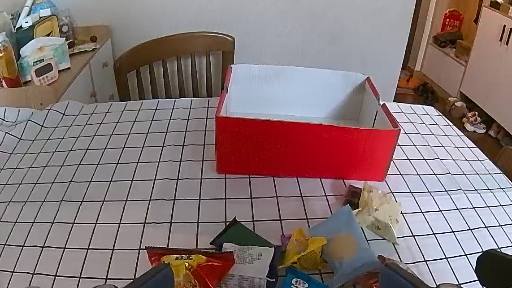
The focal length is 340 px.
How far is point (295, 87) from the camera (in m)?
0.650
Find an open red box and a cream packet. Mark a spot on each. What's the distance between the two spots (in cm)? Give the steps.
Open red box: at (303, 152), depth ≈ 50.3 cm
Cream packet: at (379, 211), depth ≈ 43.8 cm
Gap in the image plane ≈ 13.0 cm
Depth gap = 50.3 − 43.8 = 6.5 cm
Total distance = √(gap in the image plane² + depth gap²) = √(13.0² + 6.5²) = 14.5 cm
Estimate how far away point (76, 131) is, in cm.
60.3
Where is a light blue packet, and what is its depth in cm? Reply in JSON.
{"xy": [344, 246], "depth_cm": 38.3}
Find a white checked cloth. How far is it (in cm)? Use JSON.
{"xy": [101, 175], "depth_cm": 50.9}
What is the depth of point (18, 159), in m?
0.519
